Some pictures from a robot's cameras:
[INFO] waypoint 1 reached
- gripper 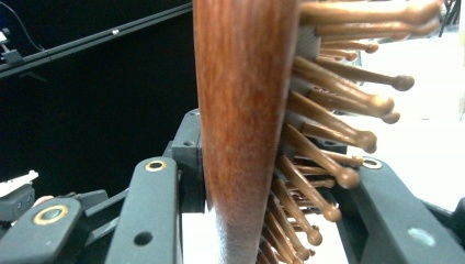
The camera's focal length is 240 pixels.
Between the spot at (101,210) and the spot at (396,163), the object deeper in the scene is the spot at (396,163).
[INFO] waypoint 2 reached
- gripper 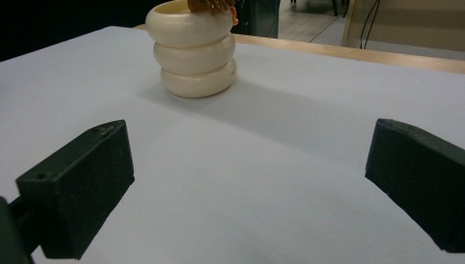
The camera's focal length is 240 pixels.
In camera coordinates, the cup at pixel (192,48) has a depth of 267 mm.
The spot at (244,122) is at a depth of 261 mm.
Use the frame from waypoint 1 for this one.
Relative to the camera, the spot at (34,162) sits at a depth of 991 mm.
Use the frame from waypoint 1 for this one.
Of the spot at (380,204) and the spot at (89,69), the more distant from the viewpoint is the spot at (89,69).
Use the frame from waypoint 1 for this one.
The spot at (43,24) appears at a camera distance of 885 mm.
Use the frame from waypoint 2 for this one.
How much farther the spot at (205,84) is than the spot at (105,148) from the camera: 217 mm.
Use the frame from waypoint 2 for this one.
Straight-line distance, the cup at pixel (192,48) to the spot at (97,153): 219 mm.
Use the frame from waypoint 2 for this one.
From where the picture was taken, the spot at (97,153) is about 72 mm away.
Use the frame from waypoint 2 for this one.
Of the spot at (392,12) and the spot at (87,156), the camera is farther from the spot at (392,12).
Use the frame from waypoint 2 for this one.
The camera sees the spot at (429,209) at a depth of 68 mm.
